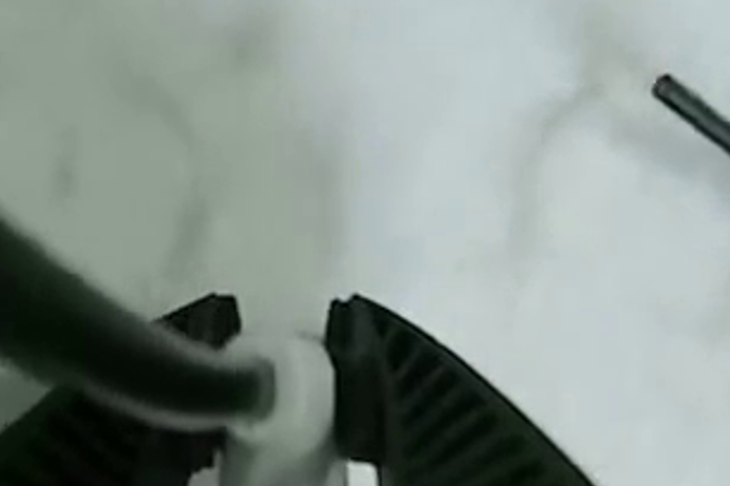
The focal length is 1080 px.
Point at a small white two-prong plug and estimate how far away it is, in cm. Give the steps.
Position in the image: (280, 484)
Edge pixels: (227, 440), (335, 440)
Size in pixels = 335 - 227 = 108 px
Real size ≈ 1.2 cm
Distance from the camera = focal length * real size / size in pixels = 1080 * 1.2 / 108 = 12.0 cm
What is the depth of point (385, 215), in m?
0.160
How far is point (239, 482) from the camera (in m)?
0.123
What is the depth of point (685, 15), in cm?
15.9
